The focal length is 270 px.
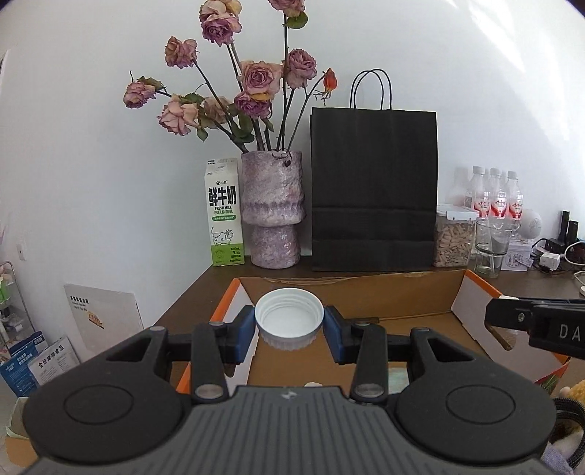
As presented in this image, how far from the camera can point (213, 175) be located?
0.548m

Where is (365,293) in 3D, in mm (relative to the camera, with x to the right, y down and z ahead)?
(100, 66, 354)

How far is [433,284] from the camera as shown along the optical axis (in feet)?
1.137

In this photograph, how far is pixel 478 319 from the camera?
11.37 inches

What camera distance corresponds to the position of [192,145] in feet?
2.071

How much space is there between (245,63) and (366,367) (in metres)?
0.457

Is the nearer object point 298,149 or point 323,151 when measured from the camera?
point 323,151

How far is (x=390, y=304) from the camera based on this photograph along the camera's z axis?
358 millimetres

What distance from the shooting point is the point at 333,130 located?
49.6 centimetres

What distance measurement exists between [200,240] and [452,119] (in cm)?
72.1

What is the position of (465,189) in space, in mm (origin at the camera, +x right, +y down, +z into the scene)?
(443, -141, 580)

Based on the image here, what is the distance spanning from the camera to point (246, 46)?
54.1cm

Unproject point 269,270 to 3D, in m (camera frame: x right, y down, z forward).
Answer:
(-0.044, 0.055, 0.572)

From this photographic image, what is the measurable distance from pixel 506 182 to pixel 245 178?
0.653 m

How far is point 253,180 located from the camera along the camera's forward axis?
52.1cm

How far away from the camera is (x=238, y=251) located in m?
0.595

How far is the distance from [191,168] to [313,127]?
1.101 ft

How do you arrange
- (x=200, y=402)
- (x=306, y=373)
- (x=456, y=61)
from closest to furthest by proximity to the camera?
(x=200, y=402)
(x=306, y=373)
(x=456, y=61)

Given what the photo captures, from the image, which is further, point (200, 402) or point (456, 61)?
point (456, 61)

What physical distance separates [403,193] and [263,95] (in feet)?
1.041

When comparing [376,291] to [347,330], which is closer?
[347,330]

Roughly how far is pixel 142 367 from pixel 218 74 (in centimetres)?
69.5

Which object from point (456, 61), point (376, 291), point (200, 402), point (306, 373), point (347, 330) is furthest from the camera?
point (456, 61)
